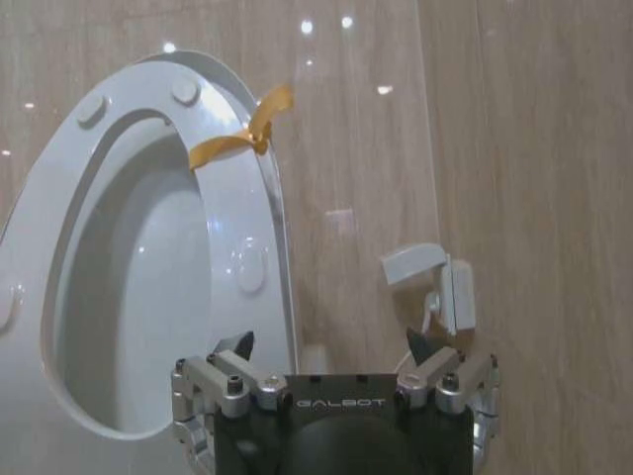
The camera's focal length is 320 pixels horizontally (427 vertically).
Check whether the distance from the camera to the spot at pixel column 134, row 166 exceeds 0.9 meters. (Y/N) N
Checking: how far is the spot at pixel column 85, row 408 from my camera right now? 0.378 meters
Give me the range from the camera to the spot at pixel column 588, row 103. 0.284 meters
